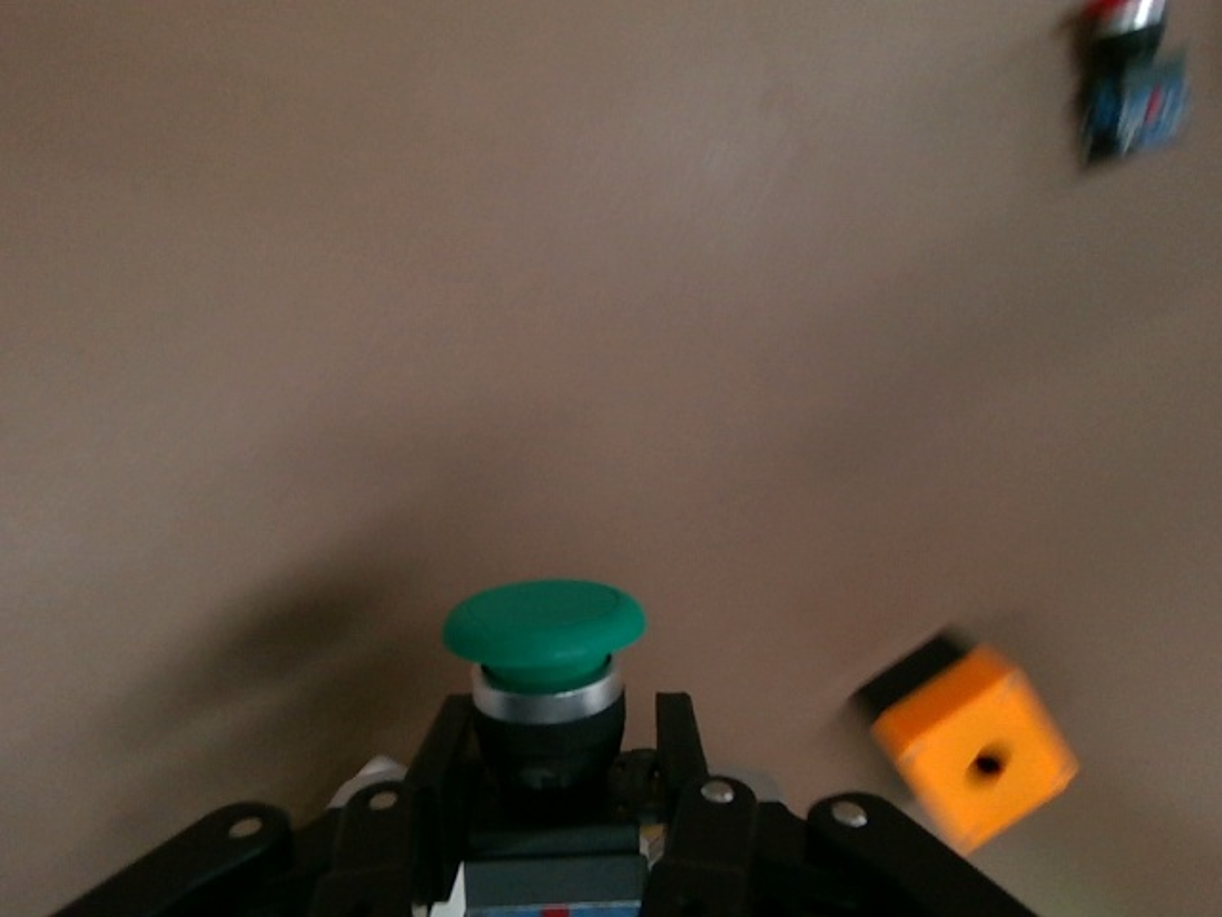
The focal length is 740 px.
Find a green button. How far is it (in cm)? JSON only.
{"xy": [545, 635], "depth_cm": 13.0}
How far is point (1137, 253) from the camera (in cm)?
40.9
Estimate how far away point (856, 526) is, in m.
0.424
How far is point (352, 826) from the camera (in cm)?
10.9
